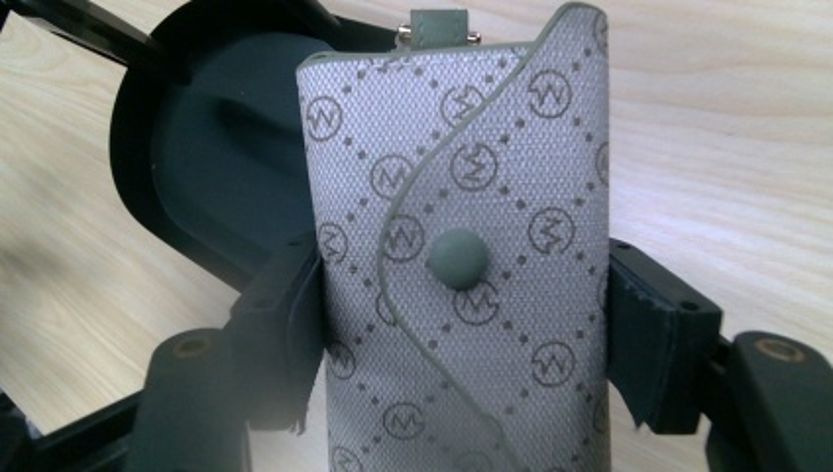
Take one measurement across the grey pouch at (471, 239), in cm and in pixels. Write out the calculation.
Real span: about 5.3 cm
Edge pixels: (319, 244), (606, 236)
Span in the image = sqrt((606 - 319)^2 + (244 - 236)^2) = 287 px
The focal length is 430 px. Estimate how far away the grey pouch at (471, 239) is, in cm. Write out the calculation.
Depth = focal length * real span / span in the image = 430 * 5.3 / 287 = 7.9 cm
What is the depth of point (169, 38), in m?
0.274
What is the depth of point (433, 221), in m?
0.076
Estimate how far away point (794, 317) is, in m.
0.166
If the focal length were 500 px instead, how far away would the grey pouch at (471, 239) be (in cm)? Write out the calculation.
Depth = focal length * real span / span in the image = 500 * 5.3 / 287 = 9.2 cm
